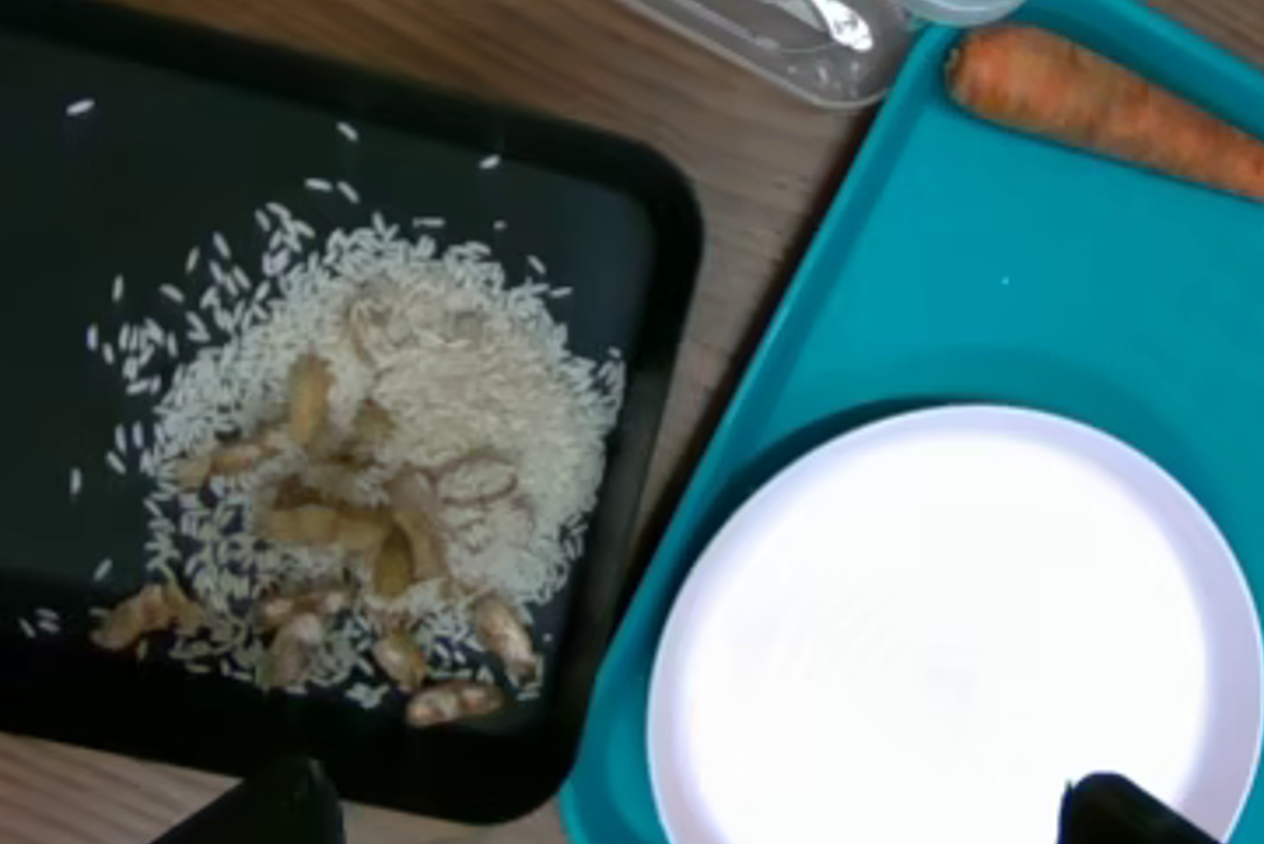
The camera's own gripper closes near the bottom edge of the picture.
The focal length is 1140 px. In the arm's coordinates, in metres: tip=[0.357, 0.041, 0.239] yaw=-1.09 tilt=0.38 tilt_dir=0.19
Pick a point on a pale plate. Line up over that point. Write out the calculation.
Pale plate: pixel (961, 635)
Where the gripper would land: (606, 456)
Offset right in the image ≈ 0.106 m
Offset up in the image ≈ -0.055 m
Image right, in the arm's axes = (cos(yaw), sin(yaw)) = (cos(-1.09), sin(-1.09)) = (0.462, -0.887)
Image up, in the arm's axes = (-sin(yaw), cos(yaw)) = (0.887, 0.462)
Move = offset right × image right + offset up × image up = 0.106 × (0.462, -0.887) + (-0.055) × (0.887, 0.462) = (0.000, -0.119) m
Target = tip + move = (0.357, 0.041) + (0.000, -0.119) = (0.357, -0.078) m
Length of the move = √(0.000² + (-0.119)²) = 0.119 m
Lined up already (within 0.02 m)? 0.119 ≥ 0.02, so no
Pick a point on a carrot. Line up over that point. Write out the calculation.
Carrot: pixel (1045, 85)
Where the gripper would land: (606, 456)
Offset right in the image ≈ 0.117 m
Offset up in the image ≈ 0.104 m
Image right, in the arm's axes = (cos(yaw), sin(yaw)) = (cos(-1.09), sin(-1.09)) = (0.462, -0.887)
Image up, in the arm's axes = (-sin(yaw), cos(yaw)) = (0.887, 0.462)
Move = offset right × image right + offset up × image up = 0.117 × (0.462, -0.887) + 0.104 × (0.887, 0.462) = (0.146, -0.056) m
Target = tip + move = (0.357, 0.041) + (0.146, -0.056) = (0.503, -0.015) m
Length of the move = √(0.146² + (-0.056)²) = 0.156 m
Lined up already (within 0.02 m)? 0.156 ≥ 0.02, so no
